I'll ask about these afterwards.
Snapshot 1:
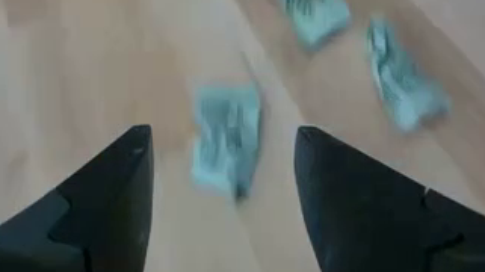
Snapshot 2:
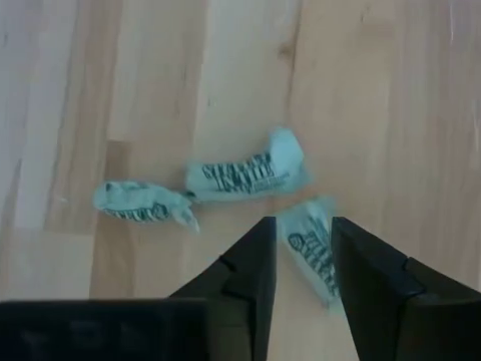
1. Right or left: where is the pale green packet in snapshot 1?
right
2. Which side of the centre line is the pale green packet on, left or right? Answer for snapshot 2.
left
